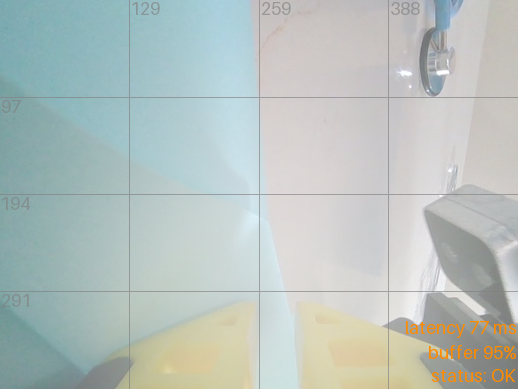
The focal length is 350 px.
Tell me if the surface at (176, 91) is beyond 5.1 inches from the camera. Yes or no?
No

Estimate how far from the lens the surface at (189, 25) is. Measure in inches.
3 inches

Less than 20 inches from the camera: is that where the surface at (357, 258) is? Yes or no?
Yes

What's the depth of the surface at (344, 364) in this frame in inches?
3 inches

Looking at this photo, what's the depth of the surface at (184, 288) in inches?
3 inches

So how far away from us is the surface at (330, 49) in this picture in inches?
5 inches

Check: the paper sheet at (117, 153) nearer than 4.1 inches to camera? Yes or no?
Yes

